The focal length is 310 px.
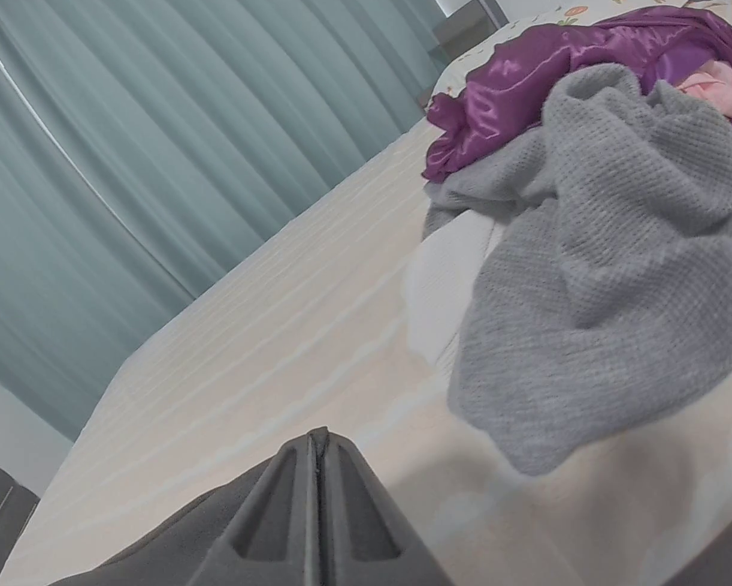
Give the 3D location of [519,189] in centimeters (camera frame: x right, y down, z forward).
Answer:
(9.6, -6.1, 17.9)

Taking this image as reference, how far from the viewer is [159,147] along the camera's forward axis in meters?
1.00

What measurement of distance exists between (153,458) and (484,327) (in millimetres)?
419

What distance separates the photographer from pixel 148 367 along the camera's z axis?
68.7 centimetres

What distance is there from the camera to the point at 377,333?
0.902 feet

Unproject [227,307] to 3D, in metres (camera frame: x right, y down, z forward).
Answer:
(-0.297, 0.033, 0.623)

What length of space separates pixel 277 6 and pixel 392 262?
4.359ft

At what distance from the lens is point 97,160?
3.040ft

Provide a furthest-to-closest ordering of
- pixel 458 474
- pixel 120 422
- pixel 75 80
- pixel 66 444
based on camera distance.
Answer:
1. pixel 66 444
2. pixel 75 80
3. pixel 120 422
4. pixel 458 474

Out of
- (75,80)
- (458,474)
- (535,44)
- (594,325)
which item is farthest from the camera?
(75,80)

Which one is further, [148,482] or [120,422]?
[120,422]

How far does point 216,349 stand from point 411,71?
56.84 inches

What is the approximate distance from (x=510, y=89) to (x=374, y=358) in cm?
22.8

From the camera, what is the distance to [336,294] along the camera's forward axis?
375 millimetres

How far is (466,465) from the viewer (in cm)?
15.0

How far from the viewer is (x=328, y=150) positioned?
122.5 centimetres

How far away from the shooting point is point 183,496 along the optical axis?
0.23 m

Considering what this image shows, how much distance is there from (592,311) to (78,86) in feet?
5.44

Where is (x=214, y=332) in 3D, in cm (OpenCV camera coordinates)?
(-29.4, 8.0, 55.5)

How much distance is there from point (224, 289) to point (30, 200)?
49.20 inches

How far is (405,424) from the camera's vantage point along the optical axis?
19.0 cm
